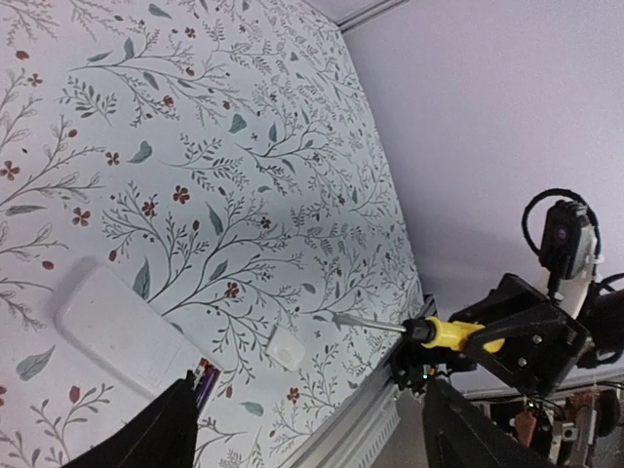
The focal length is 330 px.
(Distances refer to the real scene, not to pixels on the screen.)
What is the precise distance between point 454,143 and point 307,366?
584mm

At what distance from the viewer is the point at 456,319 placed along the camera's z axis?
0.673ft

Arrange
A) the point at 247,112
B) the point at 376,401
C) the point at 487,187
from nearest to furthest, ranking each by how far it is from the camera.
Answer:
the point at 247,112, the point at 376,401, the point at 487,187

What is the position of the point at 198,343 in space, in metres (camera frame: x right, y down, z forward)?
(-0.090, 0.092, 0.248)

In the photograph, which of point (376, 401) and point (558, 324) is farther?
point (376, 401)

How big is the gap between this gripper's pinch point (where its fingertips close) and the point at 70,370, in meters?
0.171

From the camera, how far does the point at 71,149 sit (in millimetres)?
194

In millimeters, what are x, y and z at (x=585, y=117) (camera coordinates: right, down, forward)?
(589, -240, 513)

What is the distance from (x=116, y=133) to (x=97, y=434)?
8.78 inches

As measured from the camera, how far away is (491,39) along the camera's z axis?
59.6 centimetres

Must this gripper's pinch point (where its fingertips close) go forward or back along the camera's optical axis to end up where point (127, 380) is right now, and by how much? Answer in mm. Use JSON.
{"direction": "forward", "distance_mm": 86}

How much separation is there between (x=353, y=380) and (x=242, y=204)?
10.72 inches

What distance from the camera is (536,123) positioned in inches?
22.71

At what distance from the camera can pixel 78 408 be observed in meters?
0.157

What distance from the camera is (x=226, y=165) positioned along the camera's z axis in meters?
0.322

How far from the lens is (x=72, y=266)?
0.182 meters

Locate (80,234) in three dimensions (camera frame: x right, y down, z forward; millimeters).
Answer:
(-157, 3, 191)

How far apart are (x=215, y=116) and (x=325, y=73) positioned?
32.8 cm

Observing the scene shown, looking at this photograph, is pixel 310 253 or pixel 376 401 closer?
pixel 310 253

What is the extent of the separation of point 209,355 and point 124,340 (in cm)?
8.5

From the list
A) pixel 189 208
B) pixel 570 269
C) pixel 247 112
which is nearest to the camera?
pixel 570 269

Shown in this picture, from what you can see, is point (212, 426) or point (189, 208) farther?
point (189, 208)

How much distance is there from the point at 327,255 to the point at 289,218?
0.263 ft

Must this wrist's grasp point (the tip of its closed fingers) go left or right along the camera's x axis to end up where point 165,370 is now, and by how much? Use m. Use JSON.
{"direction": "left", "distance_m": 0.100}

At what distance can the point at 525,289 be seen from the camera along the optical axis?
220mm

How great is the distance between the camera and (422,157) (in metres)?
0.729

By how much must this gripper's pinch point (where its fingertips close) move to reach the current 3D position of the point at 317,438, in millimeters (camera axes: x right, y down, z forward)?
(9, 183, 233)
